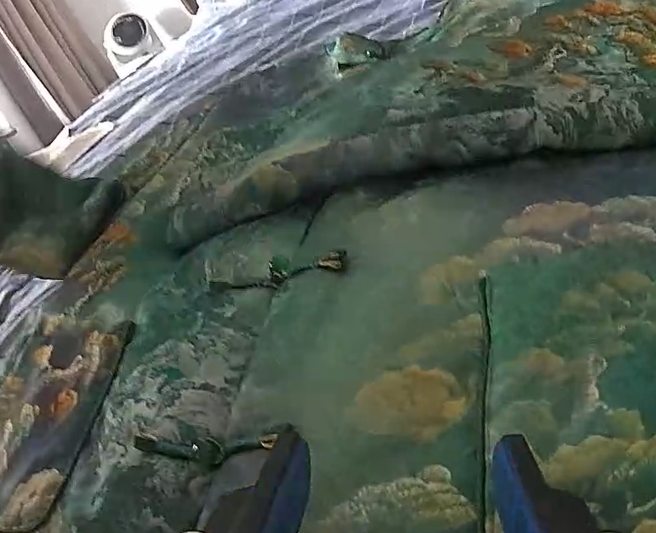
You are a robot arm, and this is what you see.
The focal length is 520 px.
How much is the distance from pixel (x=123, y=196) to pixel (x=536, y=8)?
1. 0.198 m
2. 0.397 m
2.
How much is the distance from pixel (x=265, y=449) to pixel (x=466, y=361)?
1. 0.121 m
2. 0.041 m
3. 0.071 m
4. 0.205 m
3.
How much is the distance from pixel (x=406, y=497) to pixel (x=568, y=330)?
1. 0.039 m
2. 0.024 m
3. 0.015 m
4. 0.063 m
4.
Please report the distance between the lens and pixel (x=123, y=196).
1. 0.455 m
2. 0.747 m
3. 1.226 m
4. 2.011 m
1.
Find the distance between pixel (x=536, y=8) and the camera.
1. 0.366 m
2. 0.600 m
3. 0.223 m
1.
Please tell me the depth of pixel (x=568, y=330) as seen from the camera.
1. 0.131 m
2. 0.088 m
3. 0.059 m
1.
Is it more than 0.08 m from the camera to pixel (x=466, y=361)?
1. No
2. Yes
2.
